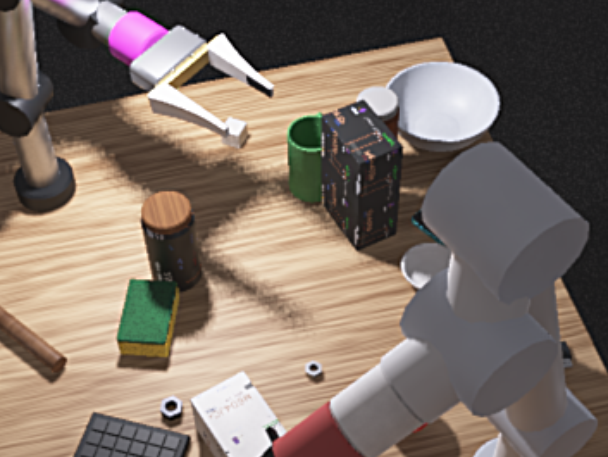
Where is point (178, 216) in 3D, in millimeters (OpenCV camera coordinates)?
(-160, -16, 1373)

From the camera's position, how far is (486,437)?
52.00 inches

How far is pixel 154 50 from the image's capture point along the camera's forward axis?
1.394m

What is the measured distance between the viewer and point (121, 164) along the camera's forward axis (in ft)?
5.334

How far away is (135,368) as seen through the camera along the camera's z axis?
139.1cm

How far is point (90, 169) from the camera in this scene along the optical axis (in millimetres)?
1620

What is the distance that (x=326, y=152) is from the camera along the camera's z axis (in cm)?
146.9

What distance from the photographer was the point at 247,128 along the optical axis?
164.5 centimetres

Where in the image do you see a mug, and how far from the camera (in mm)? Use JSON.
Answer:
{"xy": [305, 161], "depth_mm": 1506}

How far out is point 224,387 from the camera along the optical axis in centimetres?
129.2
